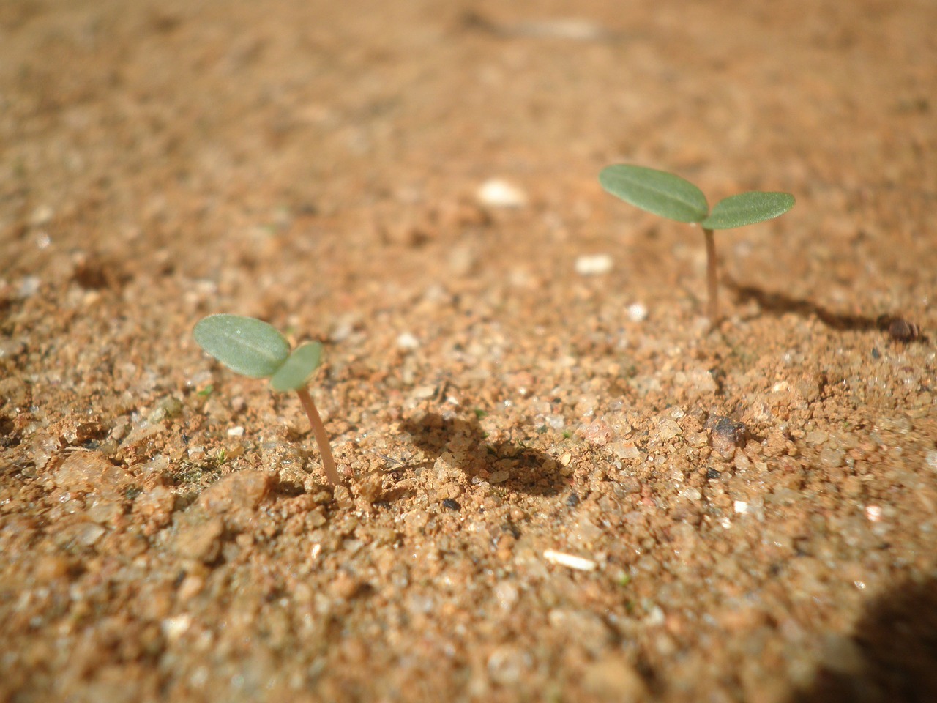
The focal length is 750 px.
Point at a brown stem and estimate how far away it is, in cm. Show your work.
Location: (320, 436)
Opposite edges: (303, 388), (337, 485)
Size in the image = √((337 − 303)² + (485 − 388)²) = 103 px
Physical size ≈ 1.1 cm
Distance from the camera = focal length × physical size / size in the image = 750 × 1.1 / 103 = 8.0 cm
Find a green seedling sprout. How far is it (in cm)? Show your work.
Location: (692, 207)
Opposite edges: (599, 173), (773, 218)
Size in the image = √((773 − 599)² + (218 − 173)²) = 180 px
Physical size ≈ 2.1 cm
Distance from the camera = focal length × physical size / size in the image = 750 × 2.1 / 180 = 8.8 cm
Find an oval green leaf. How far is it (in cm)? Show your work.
Location: (655, 192)
Opposite edges: (599, 173), (708, 210)
Size in the image = √((708 − 599)² + (210 − 173)²) = 115 px
Physical size ≈ 1.4 cm
Distance from the camera = focal length × physical size / size in the image = 750 × 1.4 / 115 = 9.1 cm
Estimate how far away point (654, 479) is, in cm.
8.3
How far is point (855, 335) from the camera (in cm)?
9.5
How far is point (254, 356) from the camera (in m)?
0.075
